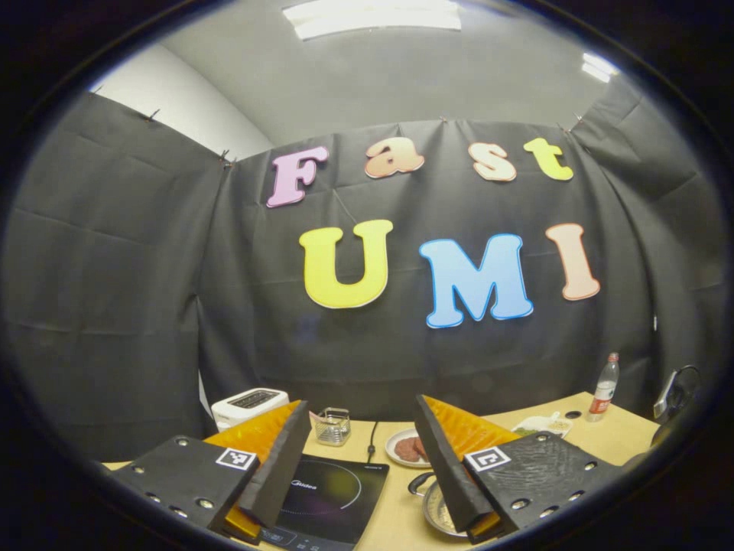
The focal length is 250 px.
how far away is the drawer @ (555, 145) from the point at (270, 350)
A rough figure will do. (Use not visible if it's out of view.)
not visible
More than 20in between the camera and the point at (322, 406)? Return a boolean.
true
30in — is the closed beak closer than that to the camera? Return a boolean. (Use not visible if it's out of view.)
not visible
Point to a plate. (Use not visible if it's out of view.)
(391, 449)
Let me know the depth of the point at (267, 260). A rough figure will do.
roughly 36in
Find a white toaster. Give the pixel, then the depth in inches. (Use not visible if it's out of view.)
(248, 404), 19in
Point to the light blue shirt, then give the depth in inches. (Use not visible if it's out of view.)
not visible
